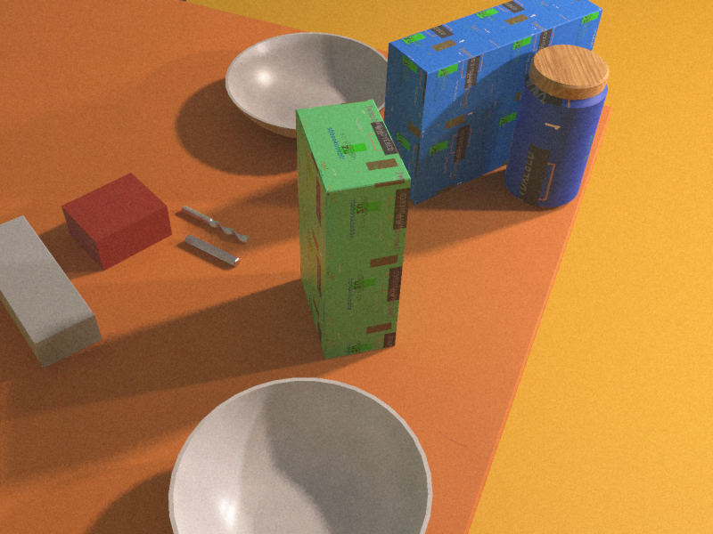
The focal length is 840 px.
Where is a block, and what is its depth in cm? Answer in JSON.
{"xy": [42, 296], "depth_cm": 68.4}
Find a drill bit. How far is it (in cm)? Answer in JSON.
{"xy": [213, 223], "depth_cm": 78.9}
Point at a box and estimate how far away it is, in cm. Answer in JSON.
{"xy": [471, 86], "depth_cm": 75.4}
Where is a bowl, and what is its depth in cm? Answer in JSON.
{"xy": [304, 76], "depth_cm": 95.2}
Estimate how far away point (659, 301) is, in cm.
170.9
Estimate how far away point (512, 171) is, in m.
0.81
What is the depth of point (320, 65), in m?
0.95
